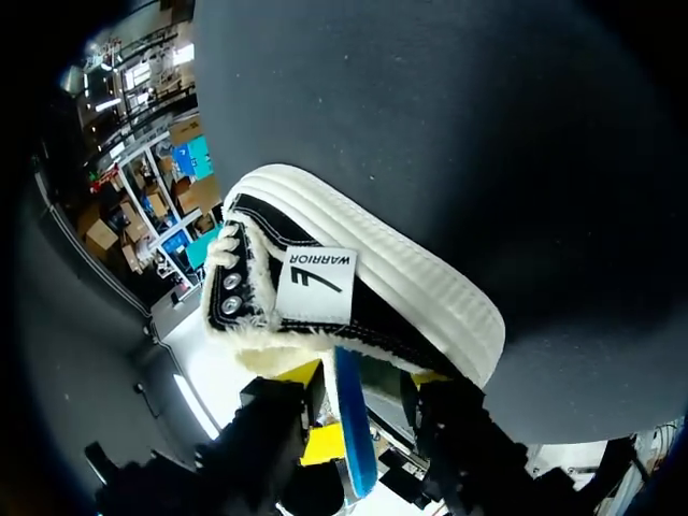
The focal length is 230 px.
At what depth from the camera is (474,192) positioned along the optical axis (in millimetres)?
70

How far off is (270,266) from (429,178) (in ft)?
0.290

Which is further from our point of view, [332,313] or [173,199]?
[173,199]

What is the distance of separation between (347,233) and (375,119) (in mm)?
57

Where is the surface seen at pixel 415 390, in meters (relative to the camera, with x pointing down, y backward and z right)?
(0.045, -0.076, 0.022)

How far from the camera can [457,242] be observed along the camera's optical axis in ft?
0.292

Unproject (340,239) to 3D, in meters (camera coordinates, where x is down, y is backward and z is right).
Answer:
(-0.017, -0.110, -0.009)

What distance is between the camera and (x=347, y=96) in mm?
79

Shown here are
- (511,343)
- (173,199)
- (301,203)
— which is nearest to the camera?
(511,343)

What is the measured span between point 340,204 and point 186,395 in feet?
11.572

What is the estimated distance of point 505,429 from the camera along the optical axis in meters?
0.138

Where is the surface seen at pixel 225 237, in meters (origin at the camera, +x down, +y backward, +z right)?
(-0.026, -0.137, -0.093)

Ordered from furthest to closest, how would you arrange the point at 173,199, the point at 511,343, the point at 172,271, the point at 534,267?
the point at 172,271
the point at 173,199
the point at 511,343
the point at 534,267

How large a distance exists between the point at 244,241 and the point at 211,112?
27.5 cm

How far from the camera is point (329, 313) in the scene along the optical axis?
0.310 feet

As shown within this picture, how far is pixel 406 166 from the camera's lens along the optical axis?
8.4cm

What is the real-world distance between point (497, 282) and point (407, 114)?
77 mm

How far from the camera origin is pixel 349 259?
0.102m

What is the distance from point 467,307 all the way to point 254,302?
0.097m

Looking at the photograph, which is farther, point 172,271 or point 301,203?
point 172,271

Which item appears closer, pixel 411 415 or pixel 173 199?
pixel 411 415

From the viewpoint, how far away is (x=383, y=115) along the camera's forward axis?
0.075 metres

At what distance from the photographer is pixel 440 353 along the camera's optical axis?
0.083m
